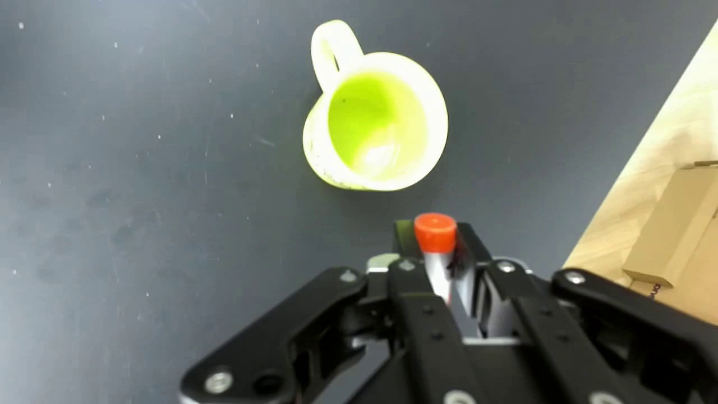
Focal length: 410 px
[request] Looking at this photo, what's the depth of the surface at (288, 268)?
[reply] about 344 millimetres
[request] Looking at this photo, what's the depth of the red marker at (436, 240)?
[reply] about 154 millimetres
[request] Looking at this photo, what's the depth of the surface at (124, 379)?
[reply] about 313 millimetres
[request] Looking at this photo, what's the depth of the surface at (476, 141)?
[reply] about 388 millimetres
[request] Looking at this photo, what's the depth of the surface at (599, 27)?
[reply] about 425 millimetres
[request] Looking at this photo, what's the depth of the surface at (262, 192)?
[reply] about 336 millimetres
